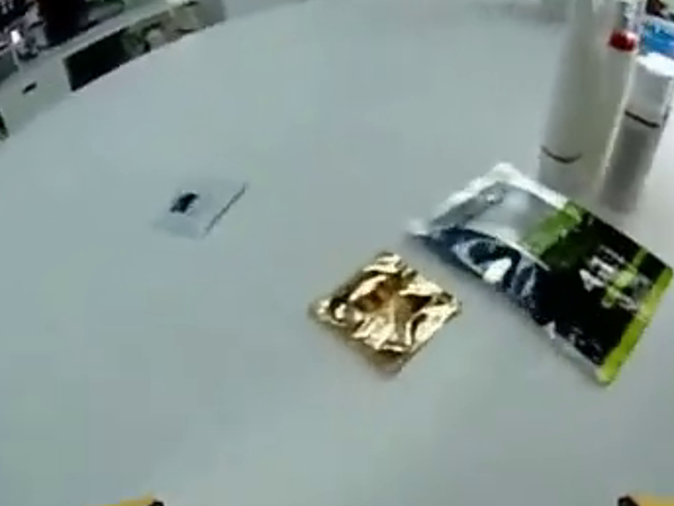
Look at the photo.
**Question:** Estimate depth: the white round table at pixel x=202, y=434.
Options: 33.4 in | 15.8 in | 7.4 in
**Answer:** 7.4 in

**Question:** I'd like the distance from the camera to the small grey card at pixel x=196, y=206.
Options: 49.9 in | 25.3 in | 12.8 in | 6.5 in
**Answer:** 12.8 in

**Question:** Looking at this photo, what's the depth of pixel x=232, y=316?
Options: 9.4 in | 16.1 in | 46.9 in | 27.5 in
**Answer:** 9.4 in

**Question:** For my depth test, please say which of pixel x=351, y=34 and pixel x=126, y=477 is the farther object.
Options: pixel x=351, y=34 | pixel x=126, y=477
**Answer:** pixel x=351, y=34

**Question:** Say the depth of the gold foil packet at pixel x=386, y=308.
Options: 12.6 in | 9.0 in
**Answer:** 9.0 in

**Question:** Looking at this photo, what's the depth of pixel x=255, y=469?
Options: 6.8 in | 3.4 in | 1.7 in | 0.8 in
**Answer:** 6.8 in

**Question:** please estimate depth for pixel x=179, y=65
Options: 37.8 in | 26.5 in
**Answer:** 26.5 in

